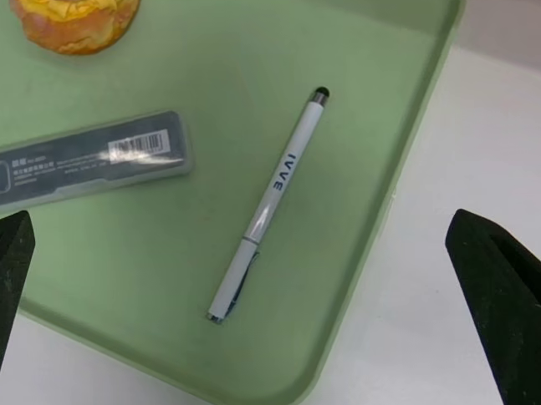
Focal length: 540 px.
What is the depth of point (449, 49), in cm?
28.5
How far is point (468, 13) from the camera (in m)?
0.292
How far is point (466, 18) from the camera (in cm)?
29.2
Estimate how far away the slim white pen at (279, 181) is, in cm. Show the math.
Actual size ≈ 13.9 cm
Edges: (214, 322), (324, 88)
Apparent size = √((324 − 214)² + (322 − 88)²) = 259 px
Depth = focal length × actual size ÷ apparent size = 540 × 13.9 ÷ 259 = 29.0 cm
